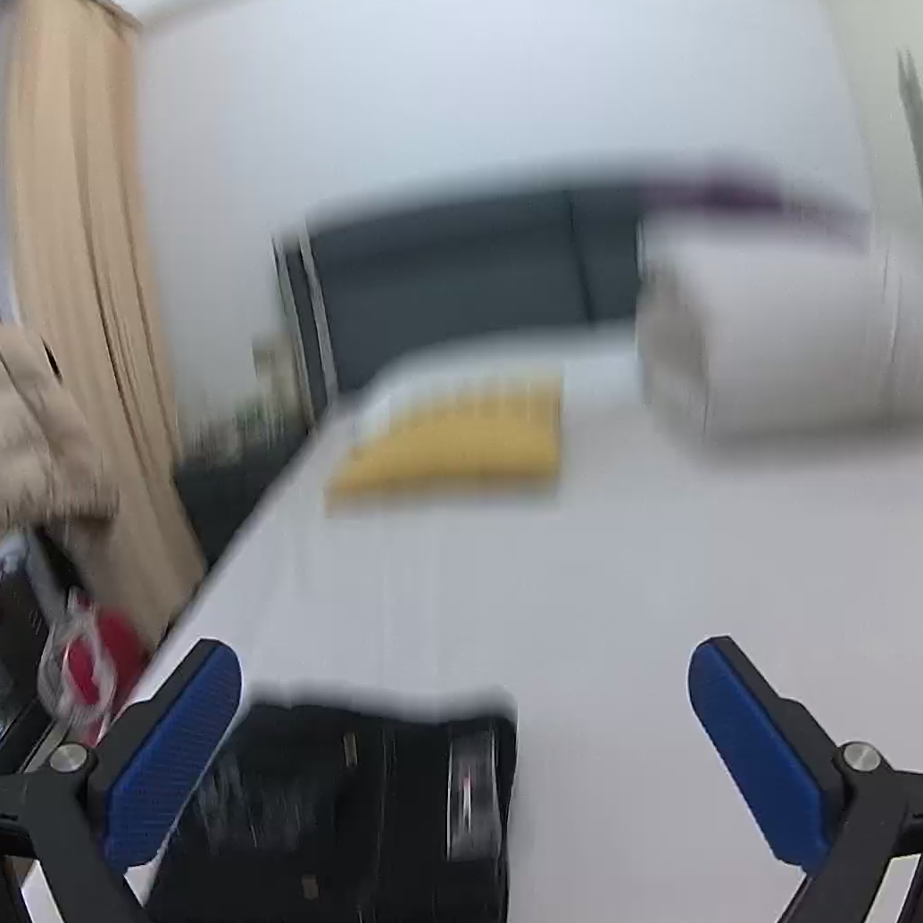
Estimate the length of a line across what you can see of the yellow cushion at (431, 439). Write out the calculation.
Real span ≈ 36.6 cm
Edge pixels: (355, 447), (558, 428)
Span in pixels = sqrt((558 - 355)^2 + (447 - 428)^2) = 204 px
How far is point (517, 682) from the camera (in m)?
0.481
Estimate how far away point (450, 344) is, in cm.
170.4
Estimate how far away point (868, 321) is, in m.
0.679
